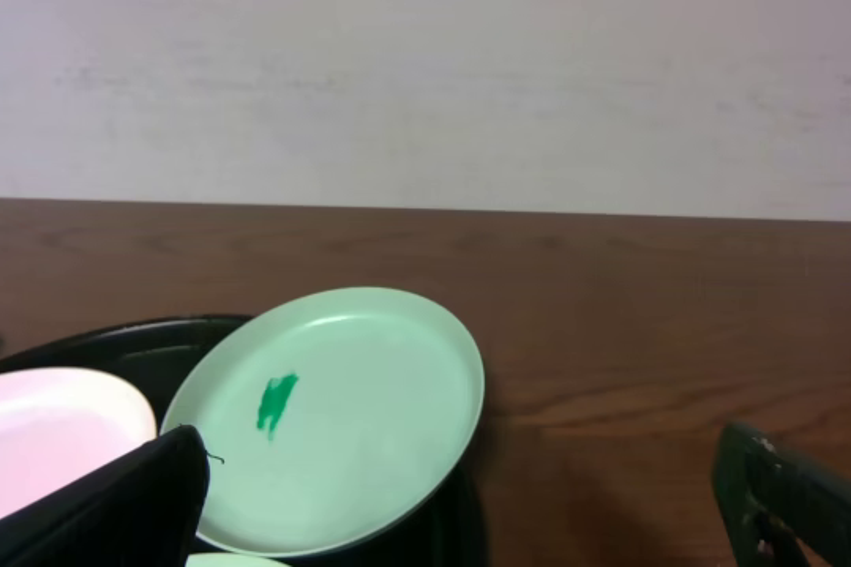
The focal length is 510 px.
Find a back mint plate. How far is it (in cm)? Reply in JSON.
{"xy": [346, 425], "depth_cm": 29.9}
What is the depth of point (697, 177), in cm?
57.9
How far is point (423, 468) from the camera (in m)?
0.264
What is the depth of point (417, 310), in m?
0.347
